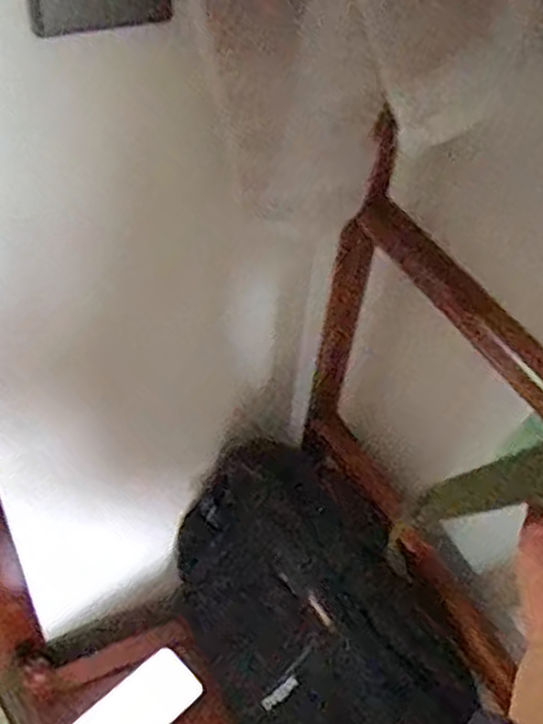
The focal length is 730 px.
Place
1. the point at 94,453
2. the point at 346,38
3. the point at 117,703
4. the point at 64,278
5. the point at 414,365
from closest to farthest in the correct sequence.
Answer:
the point at 346,38 < the point at 64,278 < the point at 414,365 < the point at 94,453 < the point at 117,703

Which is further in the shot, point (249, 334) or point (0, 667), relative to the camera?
point (0, 667)

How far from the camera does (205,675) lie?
84.6 cm

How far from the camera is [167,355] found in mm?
711

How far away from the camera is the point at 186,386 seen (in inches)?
29.35

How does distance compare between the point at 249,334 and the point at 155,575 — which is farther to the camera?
the point at 155,575

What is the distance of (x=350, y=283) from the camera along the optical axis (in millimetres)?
585

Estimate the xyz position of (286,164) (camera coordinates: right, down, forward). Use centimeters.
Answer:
(0.8, -10.6, 39.2)

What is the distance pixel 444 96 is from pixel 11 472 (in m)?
0.557

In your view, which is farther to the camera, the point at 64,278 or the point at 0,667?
the point at 0,667

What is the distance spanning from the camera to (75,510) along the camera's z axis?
2.570 ft

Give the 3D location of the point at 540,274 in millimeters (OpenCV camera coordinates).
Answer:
(155, -51, 430)

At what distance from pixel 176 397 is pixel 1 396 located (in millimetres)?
174

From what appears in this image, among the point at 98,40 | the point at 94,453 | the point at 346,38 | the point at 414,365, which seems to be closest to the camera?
the point at 346,38

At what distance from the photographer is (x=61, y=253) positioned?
0.565 metres

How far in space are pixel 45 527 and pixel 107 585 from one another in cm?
12.0

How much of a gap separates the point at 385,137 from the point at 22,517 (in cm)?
57.4

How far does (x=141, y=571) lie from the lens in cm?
85.8

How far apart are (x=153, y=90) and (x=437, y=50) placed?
0.232 metres

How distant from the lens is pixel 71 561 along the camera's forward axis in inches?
32.12

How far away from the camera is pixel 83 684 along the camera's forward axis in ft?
2.755

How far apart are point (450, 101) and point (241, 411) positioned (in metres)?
0.482

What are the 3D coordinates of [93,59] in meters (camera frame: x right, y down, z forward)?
(-0.111, -0.189, 0.450)
